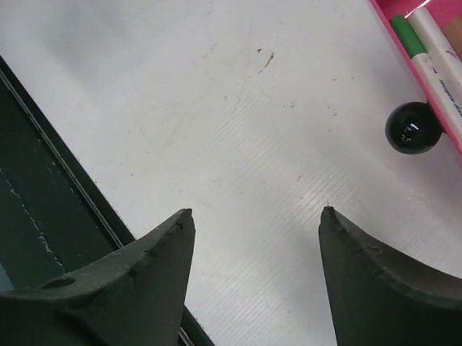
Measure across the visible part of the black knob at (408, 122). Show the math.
True size ≈ 2.9 cm
Edges: (399, 106), (424, 151)
Size in the image = √((424 - 399)² + (151 - 106)²) = 51 px
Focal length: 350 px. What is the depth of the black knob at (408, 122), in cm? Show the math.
Distance from the camera = focal length × true size / size in the image = 350 × 2.9 / 51 = 19.9 cm
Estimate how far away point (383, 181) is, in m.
0.314
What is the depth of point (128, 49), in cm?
41.1
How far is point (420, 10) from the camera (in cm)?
21.3
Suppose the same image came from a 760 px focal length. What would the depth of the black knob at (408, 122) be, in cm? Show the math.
Distance from the camera = focal length × true size / size in the image = 760 × 2.9 / 51 = 43.2 cm
